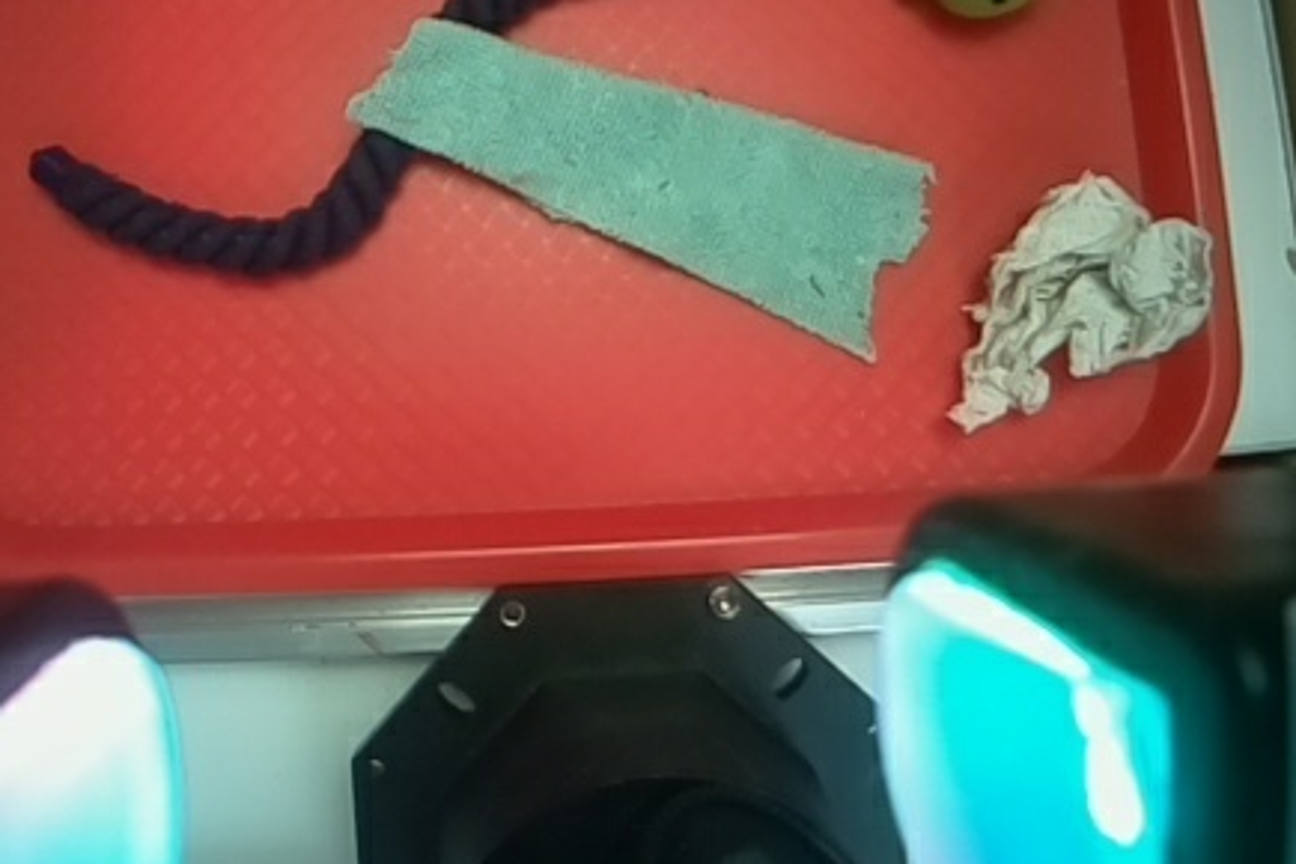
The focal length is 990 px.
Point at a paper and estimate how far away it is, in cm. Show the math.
Position in the image: (1085, 296)
Endpoints: (979, 331), (1203, 227)
Size in the image = √((1203 − 979)² + (331 − 227)²) = 247 px
Physical size ≈ 6.6 cm
Distance = focal length × physical size / size in the image = 990 × 6.6 / 247 = 26.5 cm
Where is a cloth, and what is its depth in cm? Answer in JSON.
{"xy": [662, 171], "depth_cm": 29.0}
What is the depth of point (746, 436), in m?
0.288
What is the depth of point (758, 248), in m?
0.290
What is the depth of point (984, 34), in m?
0.301
